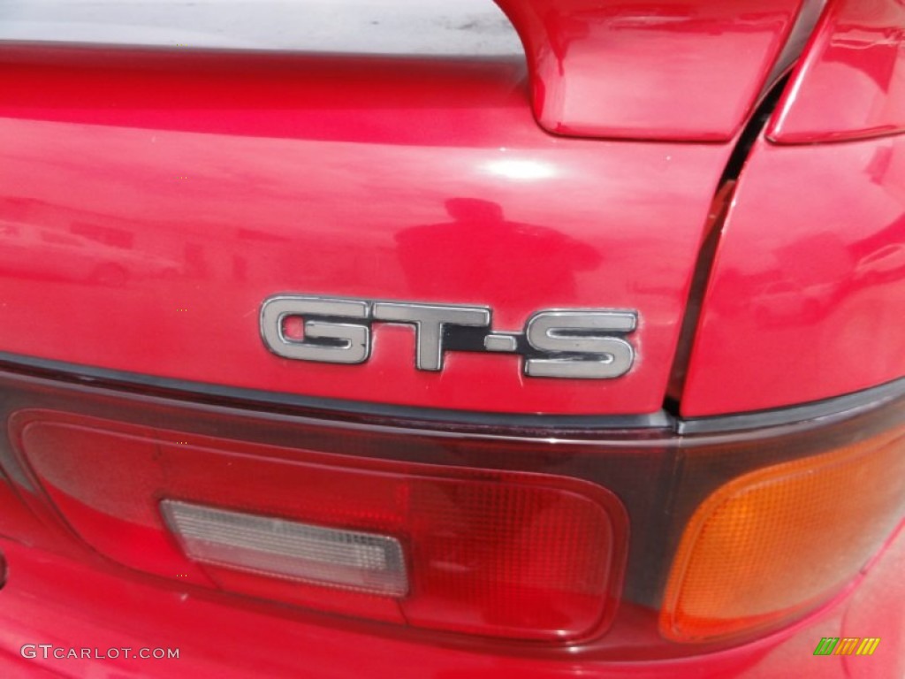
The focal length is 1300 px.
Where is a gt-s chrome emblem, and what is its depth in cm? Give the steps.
Location: (451, 333)
Endpoints: (261, 323), (633, 347)
Size in pixels = √((633 - 261)² + (347 - 323)²) = 373 px
Physical size ≈ 14.9 cm
Distance = focal length × physical size / size in pixels = 1300 × 14.9 / 373 = 51.9 cm
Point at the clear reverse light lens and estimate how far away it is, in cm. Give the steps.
Location: (289, 549)
Endpoints: (163, 516), (406, 576)
Size in pixels = √((406 - 163)² + (576 - 516)²) = 250 px
Physical size ≈ 11.4 cm
Distance = focal length × physical size / size in pixels = 1300 × 11.4 / 250 = 59.3 cm
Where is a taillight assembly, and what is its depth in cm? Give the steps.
Location: (340, 528)
Endpoints: (33, 469), (616, 577)
Size in pixels = √((616 - 33)² + (577 - 469)²) = 593 px
Physical size ≈ 26.6 cm
Distance = focal length × physical size / size in pixels = 1300 × 26.6 / 593 = 58.3 cm
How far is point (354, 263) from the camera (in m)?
0.518
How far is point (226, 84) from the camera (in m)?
0.567
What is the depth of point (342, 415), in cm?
54.3
